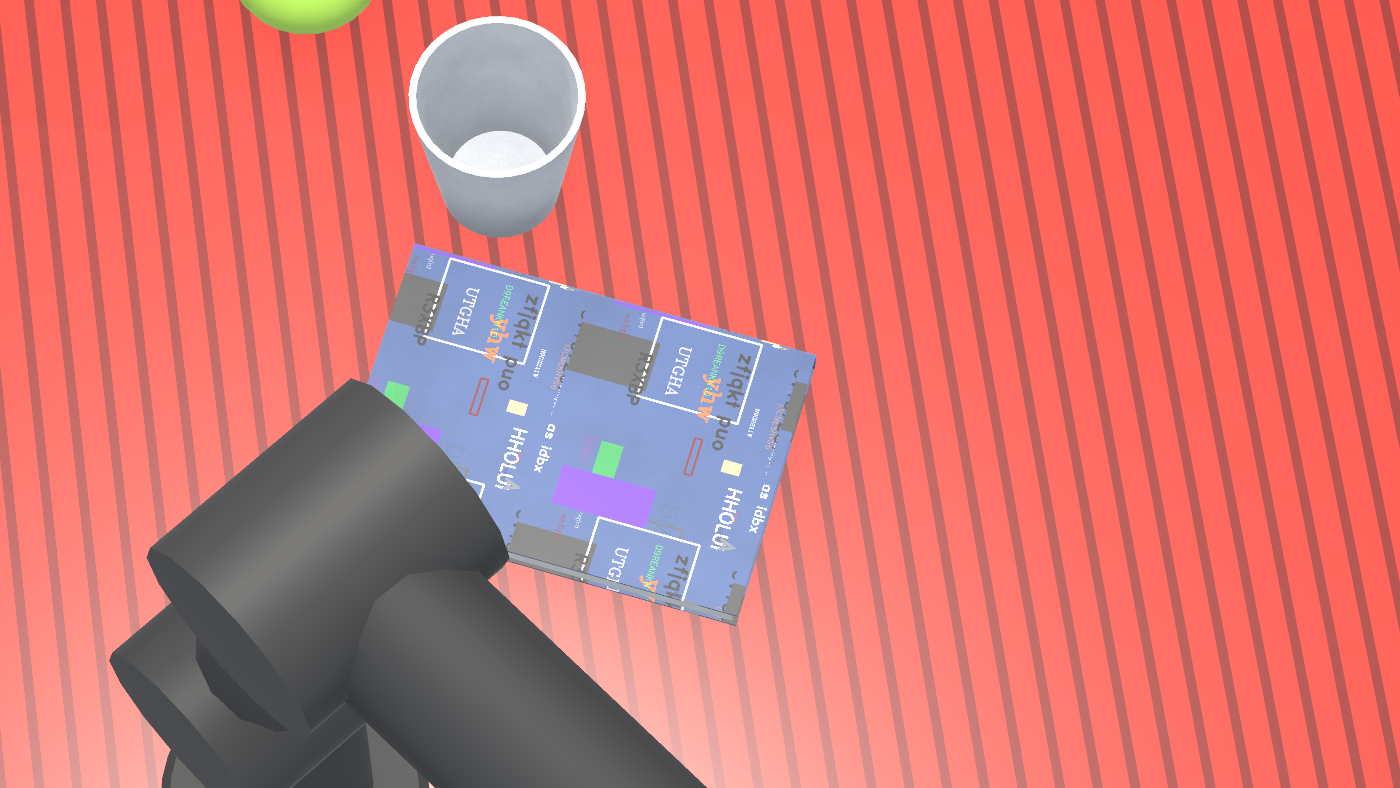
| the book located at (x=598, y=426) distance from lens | 2.22 m |
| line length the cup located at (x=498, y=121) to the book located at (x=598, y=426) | 0.14 m |
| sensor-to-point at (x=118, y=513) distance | 2.22 m |
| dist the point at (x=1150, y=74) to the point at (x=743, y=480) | 0.26 m |
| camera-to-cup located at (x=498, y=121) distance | 2.27 m |
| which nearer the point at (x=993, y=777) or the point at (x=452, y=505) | the point at (x=452, y=505) |
